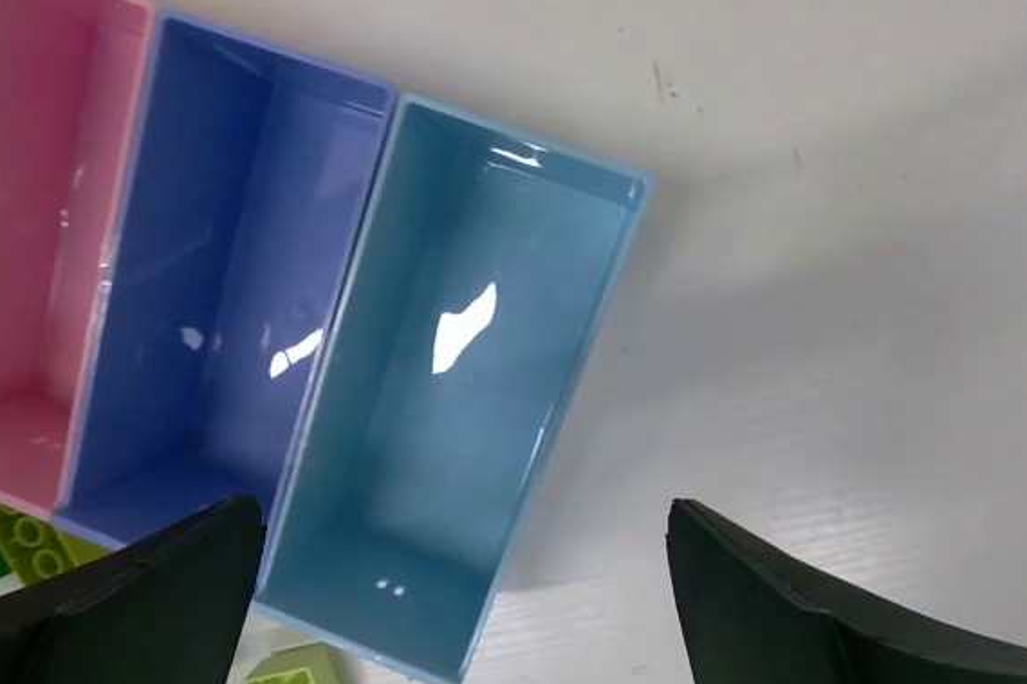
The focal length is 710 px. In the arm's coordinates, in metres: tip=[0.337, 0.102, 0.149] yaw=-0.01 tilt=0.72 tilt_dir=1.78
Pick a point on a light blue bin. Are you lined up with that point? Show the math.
Light blue bin: at (457, 376)
Spot straight below the gripper: (540, 415)
Error right in the picture ≈ -0.032 m
Error up in the picture ≈ 0.015 m
Picture right, in the arm's axes = (cos(yaw), sin(yaw)) = (cos(-0.01), sin(-0.01)) = (1.000, -0.010)
Picture up, in the arm's axes = (-sin(yaw), cos(yaw)) = (0.010, 1.000)
Move = error right × picture right + error up × picture up = -0.032 × (1.000, -0.010) + 0.015 × (0.010, 1.000) = (-0.032, 0.015) m
Target = tip + move = (0.337, 0.102) + (-0.032, 0.015) = (0.305, 0.117) m
Length of the move = √((-0.032)² + 0.015²) = 0.035 m
Lined up (within 0.02 m)? 0.035 ≥ 0.02, so no
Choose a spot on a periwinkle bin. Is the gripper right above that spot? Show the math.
Periwinkle bin: at (204, 287)
Spot straight below the gripper: (540, 415)
Error right in the picture ≈ -0.127 m
Error up in the picture ≈ 0.050 m
Picture right, in the arm's axes = (cos(yaw), sin(yaw)) = (cos(-0.01), sin(-0.01)) = (1.000, -0.010)
Picture up, in the arm's axes = (-sin(yaw), cos(yaw)) = (0.010, 1.000)
Move = error right × picture right + error up × picture up = -0.127 × (1.000, -0.010) + 0.050 × (0.010, 1.000) = (-0.127, 0.051) m
Target = tip + move = (0.337, 0.102) + (-0.127, 0.051) = (0.210, 0.153) m
Length of the move = √((-0.127)² + 0.051²) = 0.137 m
Lined up (within 0.02 m)? 0.137 ≥ 0.02, so no
